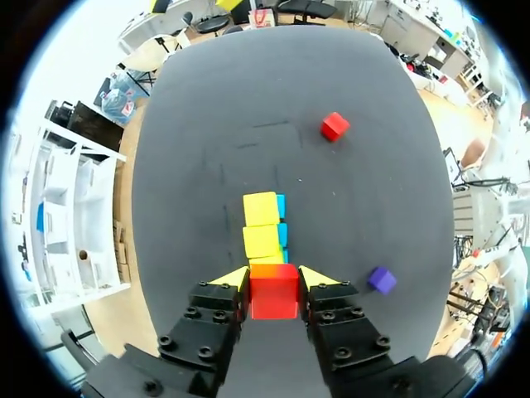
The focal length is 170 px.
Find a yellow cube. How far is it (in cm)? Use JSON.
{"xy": [260, 206], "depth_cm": 16.6}
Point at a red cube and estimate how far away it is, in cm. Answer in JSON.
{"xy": [335, 124], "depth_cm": 22.8}
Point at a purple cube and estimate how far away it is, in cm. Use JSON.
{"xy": [382, 279], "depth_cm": 20.1}
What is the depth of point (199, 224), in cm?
25.9
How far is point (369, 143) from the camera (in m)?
0.25
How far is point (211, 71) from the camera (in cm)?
29.5
